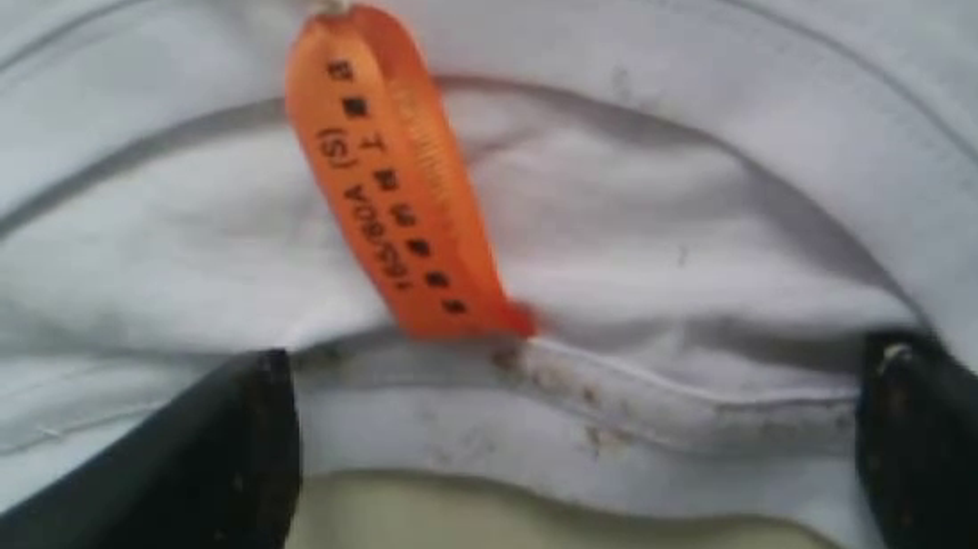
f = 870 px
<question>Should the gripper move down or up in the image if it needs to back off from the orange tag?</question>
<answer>Down</answer>
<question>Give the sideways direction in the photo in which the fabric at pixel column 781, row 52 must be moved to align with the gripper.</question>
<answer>Left</answer>
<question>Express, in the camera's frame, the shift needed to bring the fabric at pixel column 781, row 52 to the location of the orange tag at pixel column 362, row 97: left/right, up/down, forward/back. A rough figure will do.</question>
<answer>2 inches left / 0 inches down / 0 inches back</answer>
